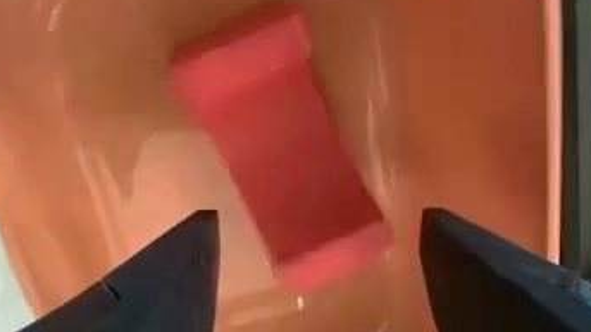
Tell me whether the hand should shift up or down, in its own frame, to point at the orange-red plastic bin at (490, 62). Up.
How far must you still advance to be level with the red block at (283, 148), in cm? 4.0 cm.
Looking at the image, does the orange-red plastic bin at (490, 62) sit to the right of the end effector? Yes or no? Yes.
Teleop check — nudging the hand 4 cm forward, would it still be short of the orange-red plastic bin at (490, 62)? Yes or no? No.
